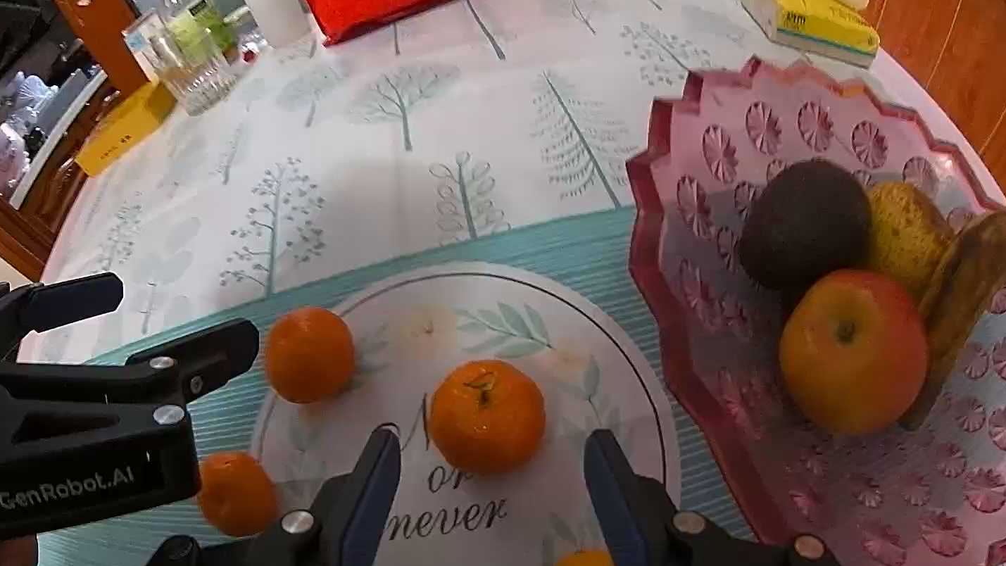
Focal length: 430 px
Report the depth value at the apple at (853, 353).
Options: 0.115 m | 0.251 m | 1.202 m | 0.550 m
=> 0.115 m
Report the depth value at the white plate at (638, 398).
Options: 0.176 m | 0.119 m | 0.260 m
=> 0.176 m
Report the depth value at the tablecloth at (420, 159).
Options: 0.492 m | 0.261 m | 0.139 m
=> 0.261 m
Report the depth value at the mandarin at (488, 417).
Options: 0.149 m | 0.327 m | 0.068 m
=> 0.149 m
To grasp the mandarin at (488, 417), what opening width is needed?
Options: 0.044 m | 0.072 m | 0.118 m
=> 0.044 m
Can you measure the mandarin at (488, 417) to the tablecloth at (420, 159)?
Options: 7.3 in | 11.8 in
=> 7.3 in
